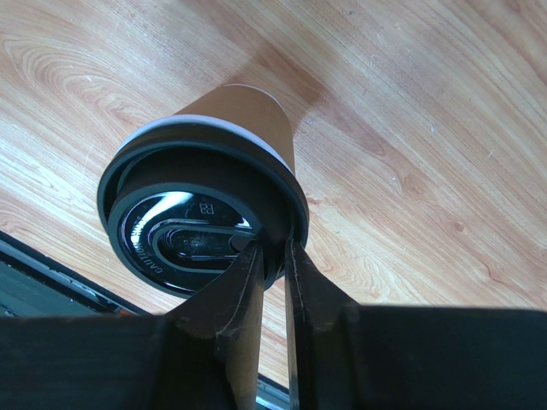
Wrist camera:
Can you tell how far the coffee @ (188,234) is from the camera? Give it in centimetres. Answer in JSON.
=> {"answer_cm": 14.7}
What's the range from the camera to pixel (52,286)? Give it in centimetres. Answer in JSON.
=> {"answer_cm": 35.8}
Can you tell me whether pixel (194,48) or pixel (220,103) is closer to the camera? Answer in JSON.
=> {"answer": "pixel (220,103)"}
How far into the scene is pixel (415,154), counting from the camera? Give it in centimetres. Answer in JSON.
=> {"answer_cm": 23.6}
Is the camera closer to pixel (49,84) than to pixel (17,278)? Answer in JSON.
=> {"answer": true}
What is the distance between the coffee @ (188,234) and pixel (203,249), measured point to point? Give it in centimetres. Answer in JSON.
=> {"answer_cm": 1.0}
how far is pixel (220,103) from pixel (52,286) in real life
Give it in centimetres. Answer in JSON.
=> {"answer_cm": 29.7}
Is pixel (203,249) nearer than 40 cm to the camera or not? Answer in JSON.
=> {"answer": true}
